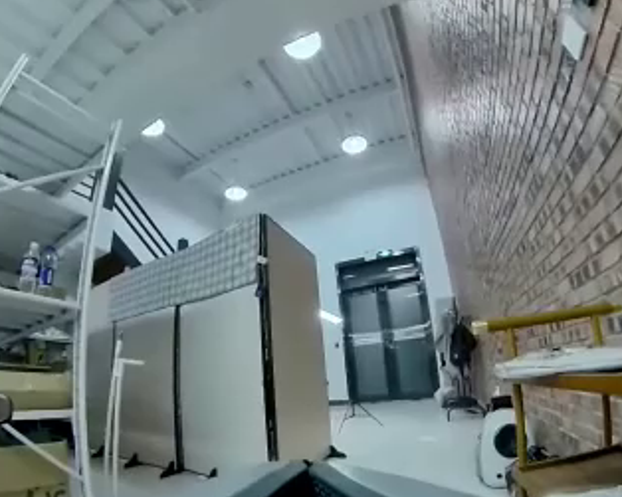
Question: how far away is the point at (432, 424) from the camera in this shot
[metres]
Answer: 2.86 m.

Question: How far is the point at (462, 242) from where the picture was taken in metres?
Answer: 3.27 m.

Question: Find the real distance, not the image one, between the point at (109, 262) and the point at (165, 242). [metres]
Answer: 1.06 m.

